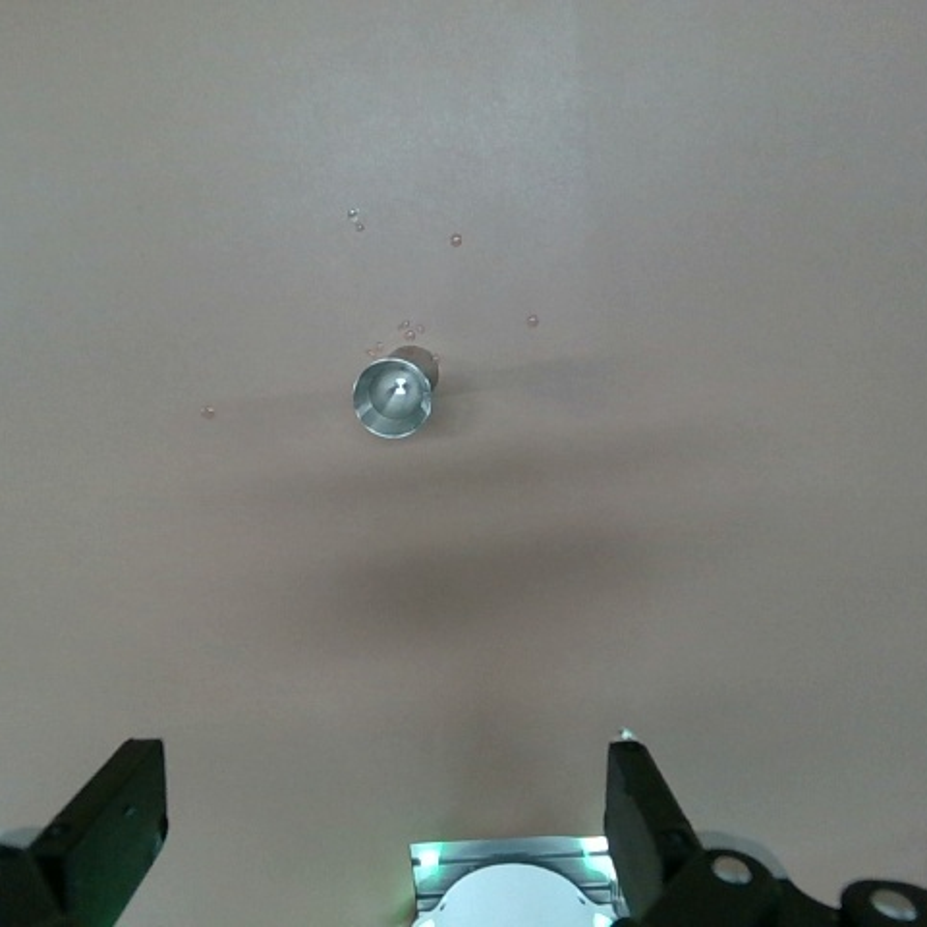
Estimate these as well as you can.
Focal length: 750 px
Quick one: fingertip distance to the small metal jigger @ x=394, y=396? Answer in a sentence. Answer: Distance from the claw tips to the small metal jigger @ x=394, y=396 is estimated at 30.4 centimeters.
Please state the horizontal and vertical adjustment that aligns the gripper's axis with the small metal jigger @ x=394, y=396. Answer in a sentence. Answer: It's 1.6 centimeters to the left and 8.2 centimeters up in the gripper's frame.
